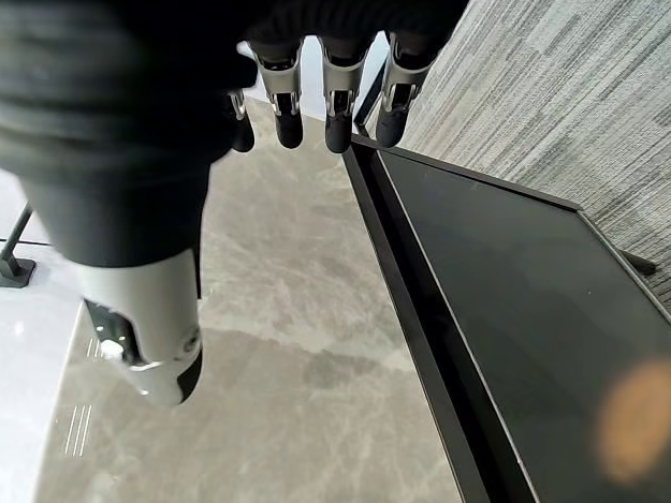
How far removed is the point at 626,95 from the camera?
0.693 m

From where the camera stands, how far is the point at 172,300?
76mm

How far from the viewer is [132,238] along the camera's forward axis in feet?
0.194

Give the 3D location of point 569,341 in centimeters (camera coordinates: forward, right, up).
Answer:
(25.3, 16.9, -6.6)

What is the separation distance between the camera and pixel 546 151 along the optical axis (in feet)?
2.687

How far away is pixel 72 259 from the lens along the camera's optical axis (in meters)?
0.059

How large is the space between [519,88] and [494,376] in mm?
917

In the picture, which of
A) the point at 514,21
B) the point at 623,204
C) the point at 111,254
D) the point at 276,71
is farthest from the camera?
the point at 514,21

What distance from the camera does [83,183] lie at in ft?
0.162

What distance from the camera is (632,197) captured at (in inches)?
26.47

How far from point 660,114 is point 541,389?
2.343 ft

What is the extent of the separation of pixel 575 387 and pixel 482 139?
34.64 inches

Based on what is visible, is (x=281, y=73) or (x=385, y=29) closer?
(x=385, y=29)

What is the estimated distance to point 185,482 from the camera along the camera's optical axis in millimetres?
97

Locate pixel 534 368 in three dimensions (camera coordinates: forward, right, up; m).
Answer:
(0.215, 0.123, -0.073)

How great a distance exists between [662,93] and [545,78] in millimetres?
246

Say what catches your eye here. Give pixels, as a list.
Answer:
- dark panel (526, 346)

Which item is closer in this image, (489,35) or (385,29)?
(385,29)
